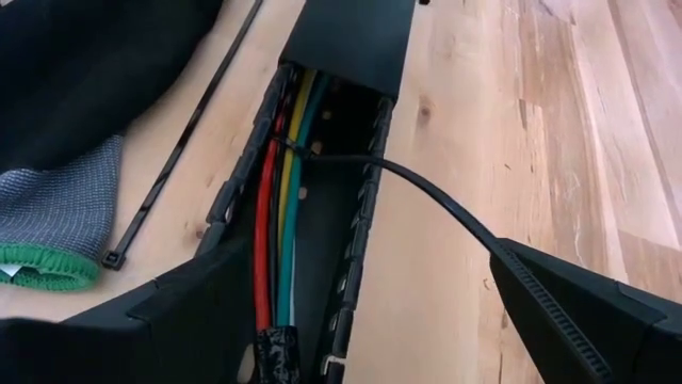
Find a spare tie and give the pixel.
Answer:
(175, 155)

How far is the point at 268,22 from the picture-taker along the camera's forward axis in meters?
0.209

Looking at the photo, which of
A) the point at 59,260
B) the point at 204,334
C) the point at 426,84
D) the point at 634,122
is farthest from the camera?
the point at 634,122

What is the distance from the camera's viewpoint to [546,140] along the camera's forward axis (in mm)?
217

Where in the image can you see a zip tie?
(427, 187)

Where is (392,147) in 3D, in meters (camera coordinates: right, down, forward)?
(0.026, -0.026, 0.187)

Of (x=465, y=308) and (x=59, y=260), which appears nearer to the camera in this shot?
(x=59, y=260)

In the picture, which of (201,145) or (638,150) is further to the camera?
(638,150)

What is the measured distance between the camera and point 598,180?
21.2cm

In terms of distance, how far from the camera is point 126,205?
14.2 centimetres

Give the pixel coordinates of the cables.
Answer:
(279, 203)

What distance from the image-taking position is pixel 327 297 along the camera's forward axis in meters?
0.135

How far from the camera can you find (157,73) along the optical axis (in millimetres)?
159

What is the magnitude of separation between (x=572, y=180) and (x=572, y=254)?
4.9cm

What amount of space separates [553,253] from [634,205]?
0.074 m

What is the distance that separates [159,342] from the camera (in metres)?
0.061

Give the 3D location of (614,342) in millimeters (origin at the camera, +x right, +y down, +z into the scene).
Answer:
(51, 28, 64)

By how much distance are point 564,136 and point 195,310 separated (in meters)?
0.240

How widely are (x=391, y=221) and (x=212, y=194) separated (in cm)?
8.4

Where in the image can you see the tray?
(362, 197)

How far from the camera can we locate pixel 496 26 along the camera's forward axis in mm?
265
